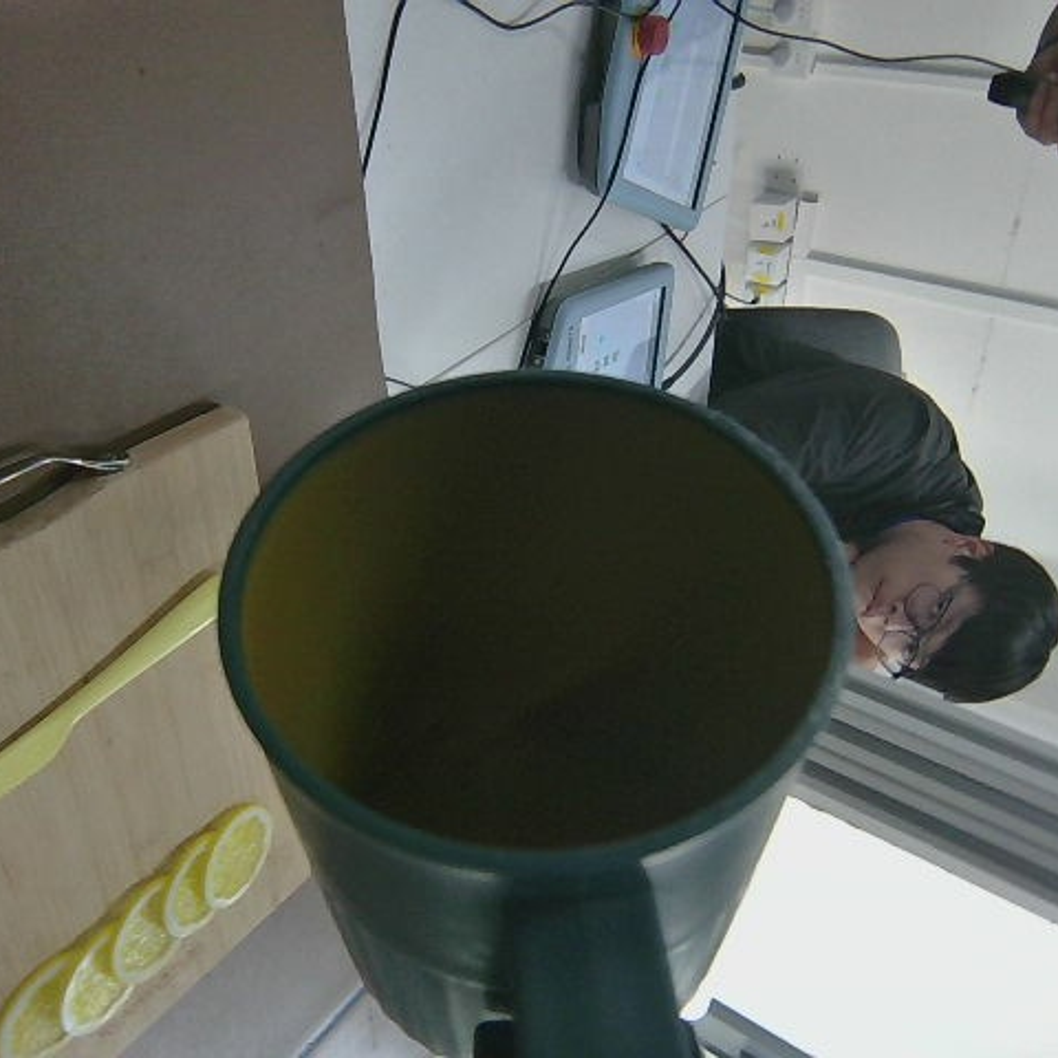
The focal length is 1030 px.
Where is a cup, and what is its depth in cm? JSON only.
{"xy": [441, 673], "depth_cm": 18.2}
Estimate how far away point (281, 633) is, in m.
0.14
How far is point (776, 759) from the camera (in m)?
0.11
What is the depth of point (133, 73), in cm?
39.0
